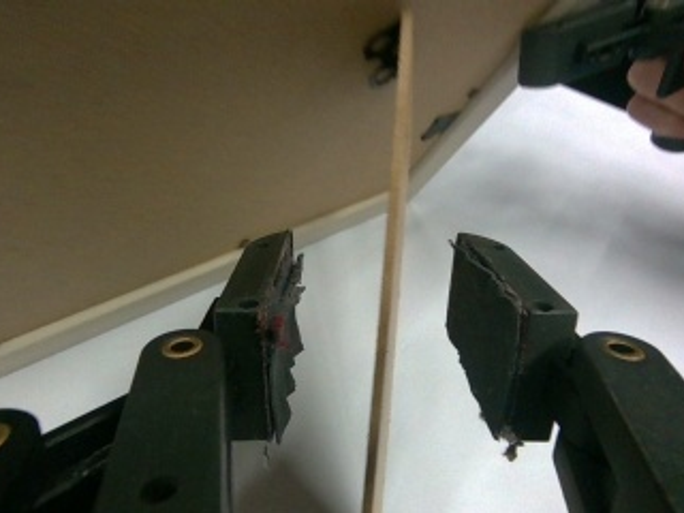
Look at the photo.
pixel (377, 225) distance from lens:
27.4 cm.
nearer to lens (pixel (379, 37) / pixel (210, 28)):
Pixel (210, 28).
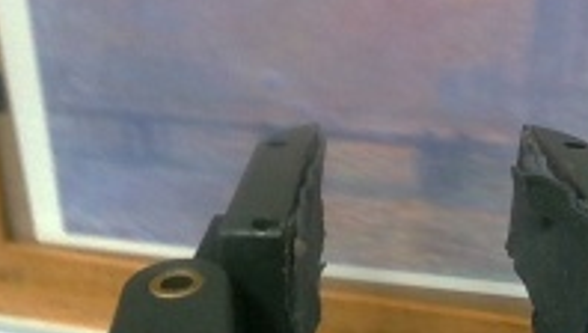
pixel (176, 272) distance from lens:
7.4 cm.
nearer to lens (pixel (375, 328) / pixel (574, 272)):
Pixel (574, 272).
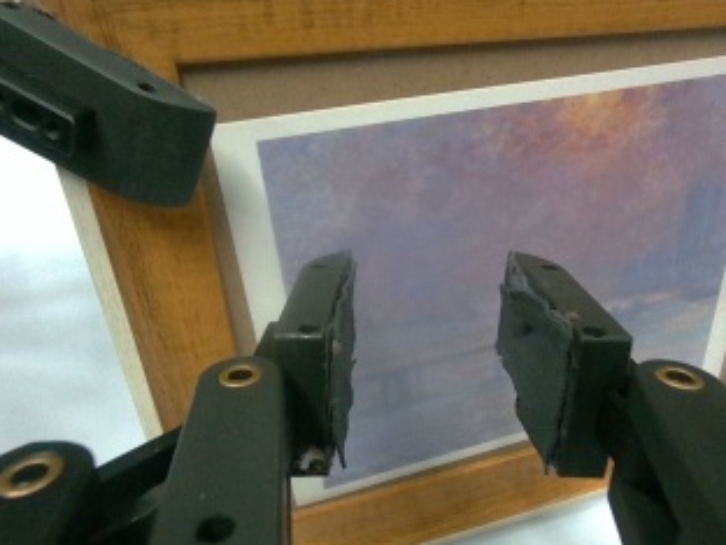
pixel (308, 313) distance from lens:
7.9 cm.
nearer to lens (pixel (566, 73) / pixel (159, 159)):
Pixel (159, 159).
